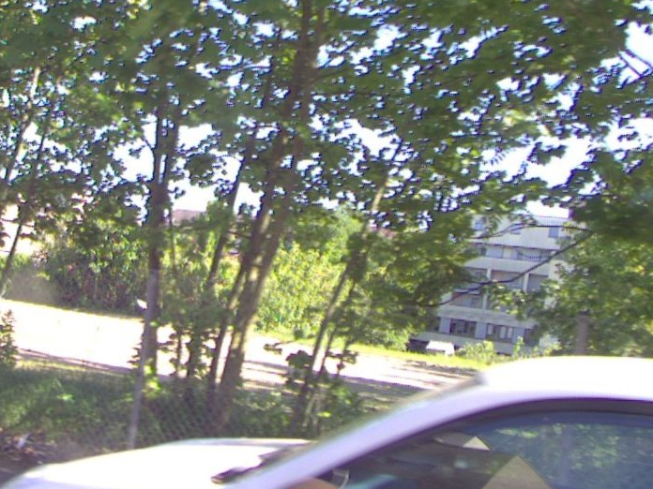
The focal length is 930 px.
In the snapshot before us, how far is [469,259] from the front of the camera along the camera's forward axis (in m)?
11.7

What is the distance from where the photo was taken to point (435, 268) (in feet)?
36.6

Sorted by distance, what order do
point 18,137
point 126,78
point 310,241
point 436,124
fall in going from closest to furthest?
point 126,78 < point 436,124 < point 310,241 < point 18,137

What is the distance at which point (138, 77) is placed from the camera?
6.43m

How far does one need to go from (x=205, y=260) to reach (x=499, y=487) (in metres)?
4.83

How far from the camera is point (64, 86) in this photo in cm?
999

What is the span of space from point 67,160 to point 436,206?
4.07 m

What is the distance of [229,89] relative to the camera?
6.59 m

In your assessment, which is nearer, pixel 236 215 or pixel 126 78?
pixel 126 78

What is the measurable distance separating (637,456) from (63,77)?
7549 millimetres

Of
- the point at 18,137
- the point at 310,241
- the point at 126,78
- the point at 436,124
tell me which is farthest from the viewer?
the point at 18,137

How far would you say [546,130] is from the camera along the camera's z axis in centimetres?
775

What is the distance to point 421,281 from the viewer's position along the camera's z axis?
1077 cm

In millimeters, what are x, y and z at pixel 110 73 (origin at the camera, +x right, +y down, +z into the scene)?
(-1494, -1145, 6304)

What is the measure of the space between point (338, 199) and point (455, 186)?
4.07ft

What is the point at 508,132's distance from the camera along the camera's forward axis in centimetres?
887

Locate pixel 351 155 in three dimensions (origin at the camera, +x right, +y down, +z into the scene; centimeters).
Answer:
(23, -94, 1062)

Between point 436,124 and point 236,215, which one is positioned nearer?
point 436,124

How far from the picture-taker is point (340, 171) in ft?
29.0

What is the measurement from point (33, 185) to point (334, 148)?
330 cm

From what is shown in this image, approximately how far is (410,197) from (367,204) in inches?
17.2

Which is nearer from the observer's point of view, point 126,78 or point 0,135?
point 126,78

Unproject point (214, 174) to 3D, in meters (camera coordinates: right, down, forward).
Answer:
(-1.32, -0.79, 10.79)
